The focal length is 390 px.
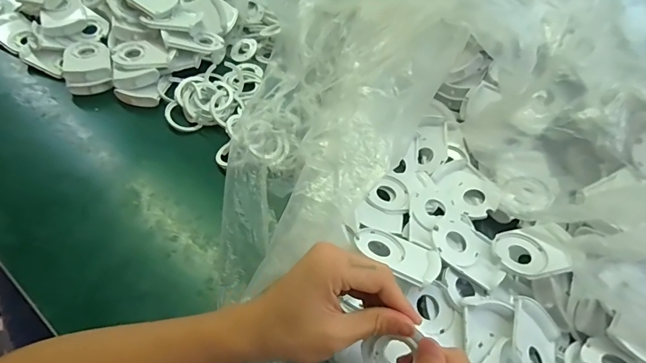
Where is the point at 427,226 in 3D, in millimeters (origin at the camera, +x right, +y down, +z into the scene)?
(111, 48, 423)

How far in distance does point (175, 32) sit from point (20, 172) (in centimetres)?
26.3

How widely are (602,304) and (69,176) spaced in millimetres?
567

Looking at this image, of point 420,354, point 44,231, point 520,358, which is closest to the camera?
point 420,354

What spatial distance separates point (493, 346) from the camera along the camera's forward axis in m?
0.356

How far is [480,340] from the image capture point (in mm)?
360

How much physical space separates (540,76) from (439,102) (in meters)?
0.137

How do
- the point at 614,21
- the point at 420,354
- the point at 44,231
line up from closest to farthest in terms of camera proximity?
the point at 420,354 < the point at 44,231 < the point at 614,21

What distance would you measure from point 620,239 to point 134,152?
0.503m

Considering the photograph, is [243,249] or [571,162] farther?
[571,162]

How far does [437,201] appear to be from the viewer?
1.491 ft

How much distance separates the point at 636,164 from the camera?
42.2 cm

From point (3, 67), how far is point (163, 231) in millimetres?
373

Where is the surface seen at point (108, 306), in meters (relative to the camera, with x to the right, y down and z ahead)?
(-0.205, 0.120, 0.370)

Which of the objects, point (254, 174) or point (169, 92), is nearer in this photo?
point (254, 174)

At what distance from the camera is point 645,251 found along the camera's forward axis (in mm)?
315

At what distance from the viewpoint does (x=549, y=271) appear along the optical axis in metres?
0.393

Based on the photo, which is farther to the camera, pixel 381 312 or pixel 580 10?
pixel 580 10

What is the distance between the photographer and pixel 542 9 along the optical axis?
0.475 metres

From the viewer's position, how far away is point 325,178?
1.252ft

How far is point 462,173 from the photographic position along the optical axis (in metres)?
0.489

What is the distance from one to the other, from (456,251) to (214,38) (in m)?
0.440

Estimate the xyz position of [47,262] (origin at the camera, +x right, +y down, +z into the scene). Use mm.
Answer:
(-273, 80, 382)
